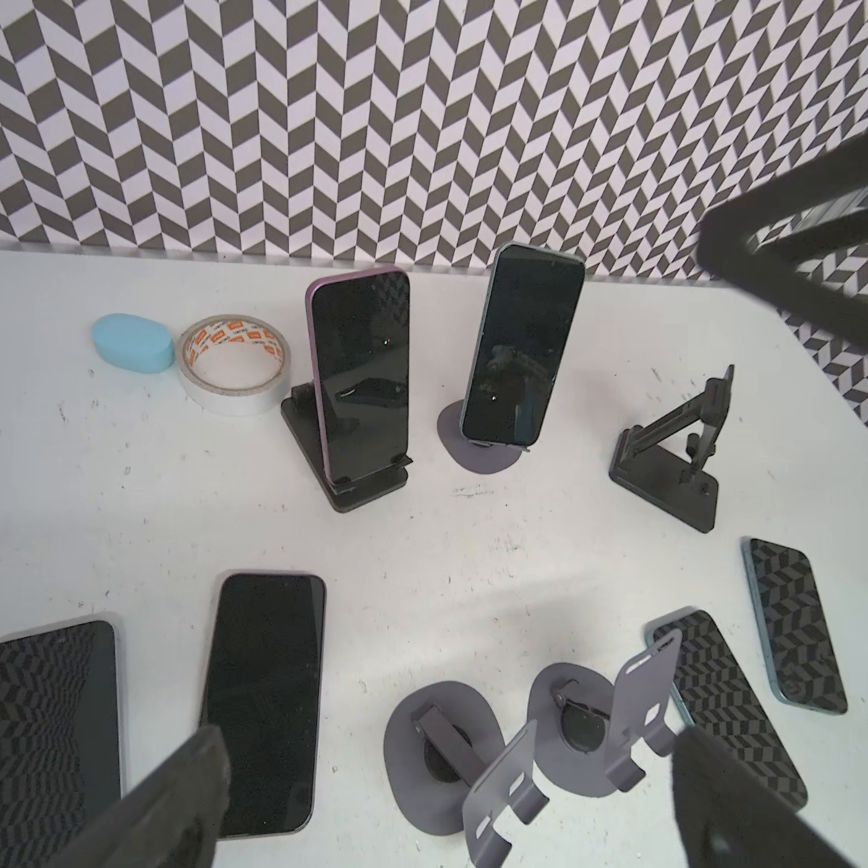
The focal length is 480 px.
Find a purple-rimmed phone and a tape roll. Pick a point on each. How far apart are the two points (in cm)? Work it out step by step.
Purple-rimmed phone: pixel (355, 305), depth: about 31.0 cm
Tape roll: pixel (220, 330), depth: about 44.8 cm
Offset across the image: about 15.1 cm
Depth offset = 44.8 - 31.0 = 13.8 cm
Distance = sqrt(offset across the image^2 + depth offset^2) = sqrt(15.1^2 + 13.8^2) = 20.5 cm
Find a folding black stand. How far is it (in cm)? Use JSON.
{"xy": [673, 483], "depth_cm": 50.0}
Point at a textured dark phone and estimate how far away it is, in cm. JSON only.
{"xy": [803, 673], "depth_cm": 42.3}
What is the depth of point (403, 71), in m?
0.451
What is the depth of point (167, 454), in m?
0.386
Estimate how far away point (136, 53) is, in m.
0.393
